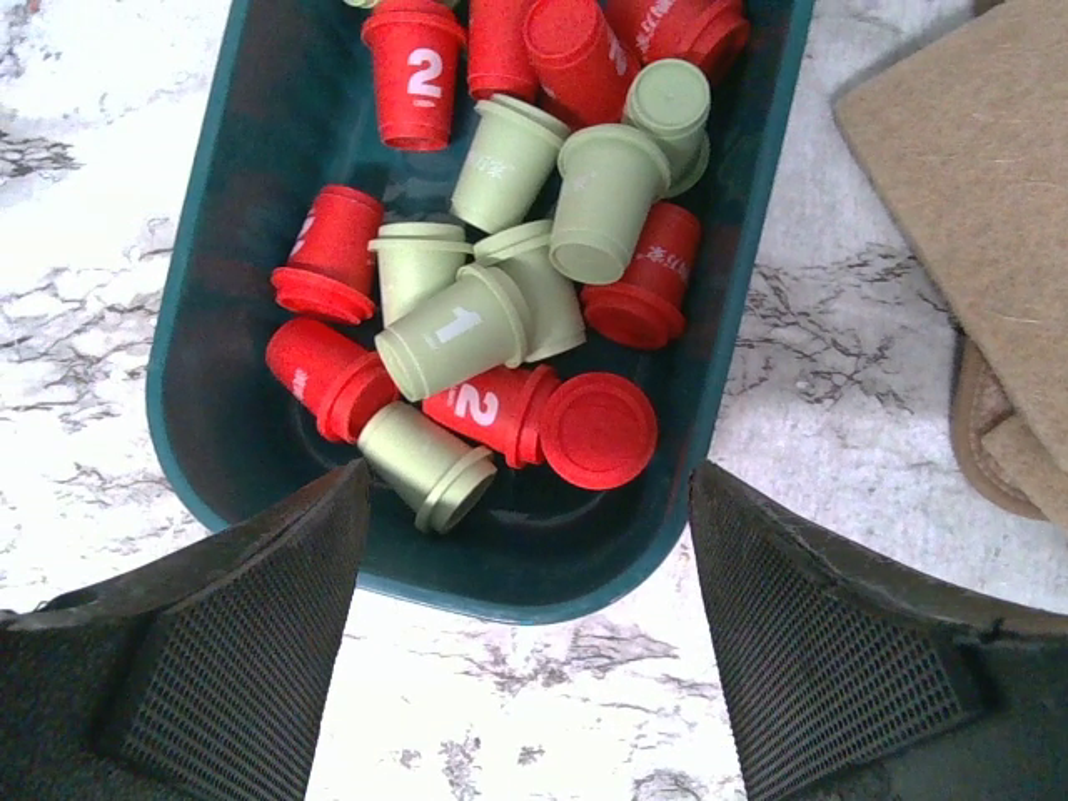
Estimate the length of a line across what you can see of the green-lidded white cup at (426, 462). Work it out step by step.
True size ≈ 4.6 cm
Endpoints: (377, 413), (471, 507)
Apparent size = √((471 - 377)² + (507 - 413)²) = 133 px
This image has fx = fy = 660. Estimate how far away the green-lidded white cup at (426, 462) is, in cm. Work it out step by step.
Distance from the camera = focal length × true size / apparent size = 660 × 4.6 / 133 = 22.8 cm
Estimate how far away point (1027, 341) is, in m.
0.213
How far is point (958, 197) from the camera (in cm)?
22.1
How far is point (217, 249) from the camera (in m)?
0.202
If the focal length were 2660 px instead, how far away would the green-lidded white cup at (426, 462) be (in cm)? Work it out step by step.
Distance from the camera = focal length × true size / apparent size = 2660 × 4.6 / 133 = 92.0 cm
